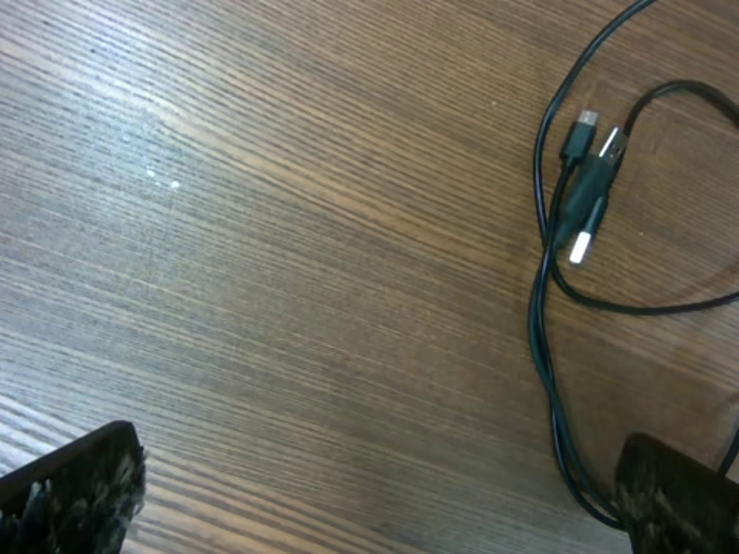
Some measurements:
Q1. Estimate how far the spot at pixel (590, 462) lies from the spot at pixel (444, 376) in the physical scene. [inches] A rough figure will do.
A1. Roughly 3 inches.

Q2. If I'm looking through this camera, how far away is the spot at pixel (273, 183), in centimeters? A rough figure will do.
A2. Roughly 21 centimeters.

